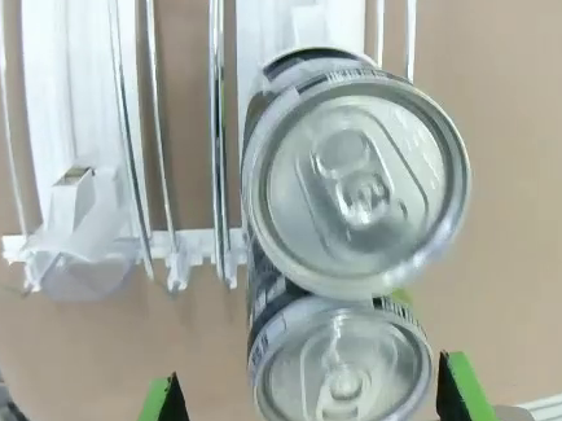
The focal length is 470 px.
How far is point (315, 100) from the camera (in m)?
0.102
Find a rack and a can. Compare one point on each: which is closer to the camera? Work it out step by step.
Rack: at (102, 178), depth ≈ 23.8 cm
Can: at (356, 169), depth ≈ 10.8 cm
Depths: 10.8 < 23.8
Answer: can
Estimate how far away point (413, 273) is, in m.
0.118
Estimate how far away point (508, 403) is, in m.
0.352
